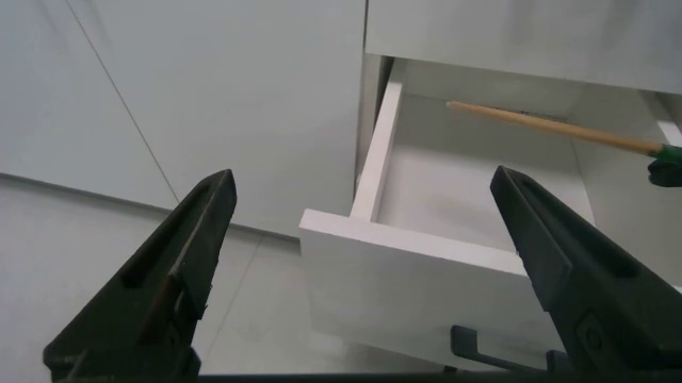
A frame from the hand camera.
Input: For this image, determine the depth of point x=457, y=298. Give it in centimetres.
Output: The estimated depth of point x=457, y=298 from the camera is 25.9 centimetres.
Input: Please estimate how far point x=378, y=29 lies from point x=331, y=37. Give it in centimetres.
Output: The real-world distance between point x=378, y=29 and point x=331, y=37 is approximately 5.3 centimetres.
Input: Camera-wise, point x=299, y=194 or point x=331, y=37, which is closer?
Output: Checking point x=299, y=194 against point x=331, y=37, the one with less depth is point x=331, y=37.
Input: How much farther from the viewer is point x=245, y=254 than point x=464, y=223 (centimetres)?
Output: From the viewpoint, point x=245, y=254 is farther than point x=464, y=223 by approximately 33.5 centimetres.
